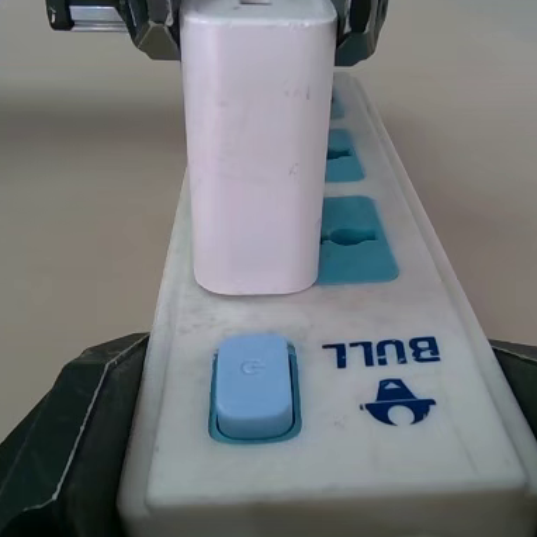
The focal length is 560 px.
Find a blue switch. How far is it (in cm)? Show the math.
Pixel: (250, 384)
Edges: (211, 387), (295, 387)
Size in the image = 295 - 211 = 84 px
Actual size ≈ 1.2 cm
Distance from the camera = focal length × actual size / size in the image = 560 × 1.2 / 84 = 8.0 cm
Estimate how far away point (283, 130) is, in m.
0.081
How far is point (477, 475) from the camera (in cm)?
6.8
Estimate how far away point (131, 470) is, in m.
0.071
